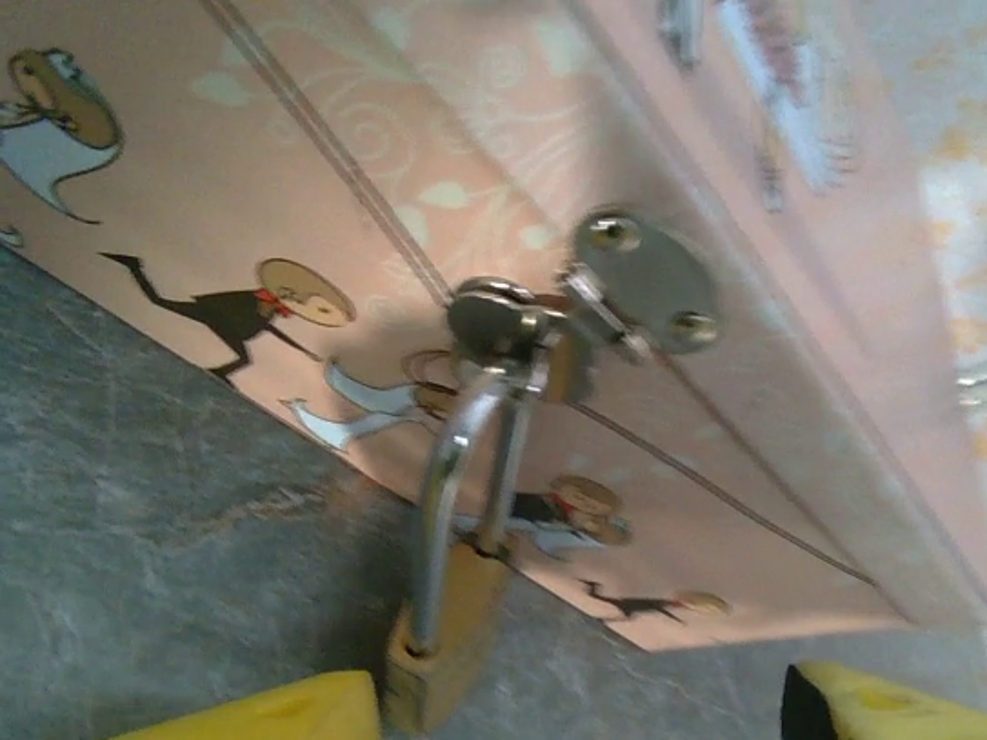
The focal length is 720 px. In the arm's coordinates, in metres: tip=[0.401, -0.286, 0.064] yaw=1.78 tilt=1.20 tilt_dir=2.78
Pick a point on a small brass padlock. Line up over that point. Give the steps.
Small brass padlock: pixel (440, 637)
Where the gripper would land: (424, 714)
Offset right in the picture ≈ -0.003 m
Offset up in the picture ≈ 0.010 m
Picture right, in the arm's axes = (cos(yaw), sin(yaw)) = (cos(1.78), sin(1.78)) = (-0.208, 0.978)
Picture up, in the arm's axes = (-sin(yaw), cos(yaw)) = (-0.978, -0.208)
Move = offset right × picture right + offset up × picture up = -0.003 × (-0.208, 0.978) + 0.010 × (-0.978, -0.208) = (-0.009, -0.005) m
New position = tip + move = (0.401, -0.286) + (-0.009, -0.005) = (0.392, -0.291) m
Distance to move = √((-0.009)² + (-0.005)²) = 0.010 m
Already lined up (within 0.02 m)? 0.010 < 0.02, so yes
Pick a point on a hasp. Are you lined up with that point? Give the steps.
Hasp: pixel (548, 328)
Where the gripper would land: (424, 714)
Offset right in the picture ≈ -0.024 m, ignoring height (the point only appears right of the landing spot because of the viewpoint)
Offset up in the picture ≈ 0.040 m
Picture right, in the arm's axes = (cos(yaw), sin(yaw)) = (cos(1.78), sin(1.78)) = (-0.208, 0.978)
Picture up, in the arm's axes = (-sin(yaw), cos(yaw)) = (-0.978, -0.208)
Move = offset right × picture right + offset up × picture up = -0.024 × (-0.208, 0.978) + 0.040 × (-0.978, -0.208) = (-0.034, -0.032) m
New position = tip + move = (0.401, -0.286) + (-0.034, -0.032) = (0.367, -0.318) m
Distance to move = √((-0.034)² + (-0.032)²) = 0.047 m
Lined up (within 0.02 m)? 0.047 ≥ 0.02, so no
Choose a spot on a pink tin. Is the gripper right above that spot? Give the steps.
Pink tin: pixel (548, 148)
Where the gripper would land: (424, 714)
Offset right in the picture ≈ -0.041 m, ignoring height (the point only appears right of the landing spot because of the viewpoint)
Offset up in the picture ≈ 0.046 m
Picture right, in the arm's axes = (cos(yaw), sin(yaw)) = (cos(1.78), sin(1.78)) = (-0.208, 0.978)
Picture up, in the arm's axes = (-sin(yaw), cos(yaw)) = (-0.978, -0.208)
Move = offset right × picture right + offset up × picture up = -0.041 × (-0.208, 0.978) + 0.046 × (-0.978, -0.208) = (-0.036, -0.050) m
New position = tip + move = (0.401, -0.286) + (-0.036, -0.050) = (0.365, -0.336) m
Distance to move = √((-0.036)² + (-0.050)²) = 0.062 m
Lined up (within 0.02 m)? 0.062 ≥ 0.02, so no
